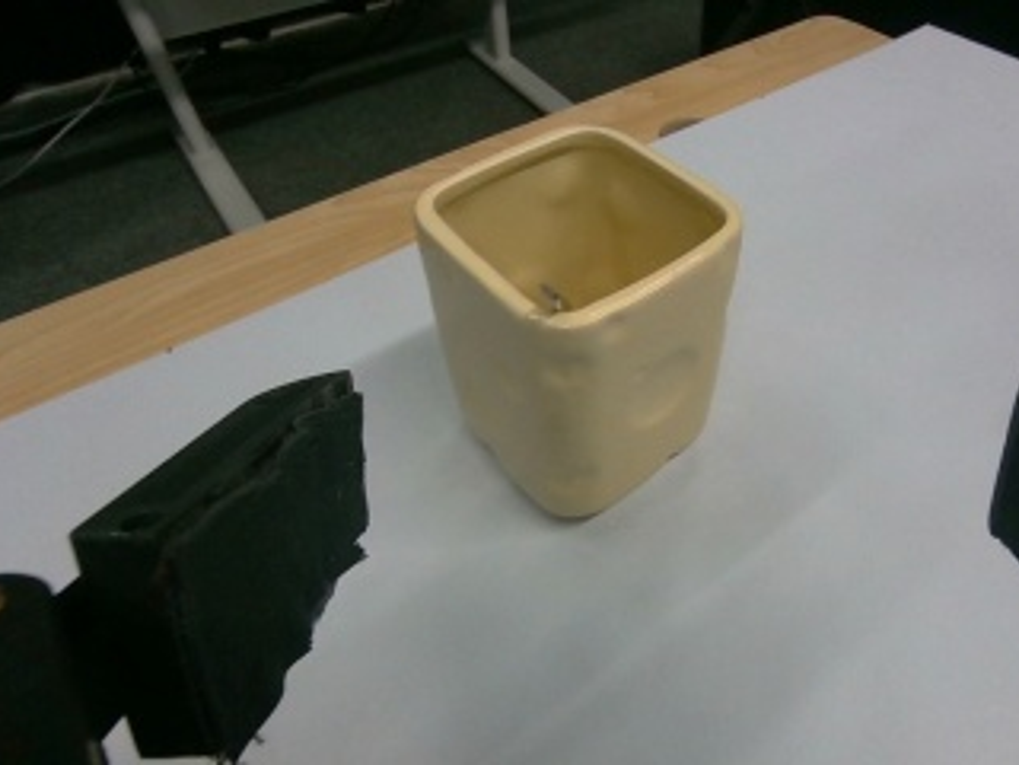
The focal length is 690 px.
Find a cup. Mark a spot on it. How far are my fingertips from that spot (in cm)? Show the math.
Where the fingertips would meet: pixel (677, 422), depth ≈ 11.2 cm
Cup: pixel (584, 320), depth ≈ 18.1 cm
Forward = object depth - fingertip depth = 18.1 - 11.2 = 6.9 cm
Right of the fingertips ≈ -1.8 cm
Down from the fingertips ≈ -2.3 cm
Total distance = sqrt(forward^2 + right^2 + down^2) = sqrt(6.9^2 + (-1.8)^2 + (-2.3)^2) = 7.5 cm
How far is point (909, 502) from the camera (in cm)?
27.4
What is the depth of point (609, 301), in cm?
18.5
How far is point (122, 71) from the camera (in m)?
1.630
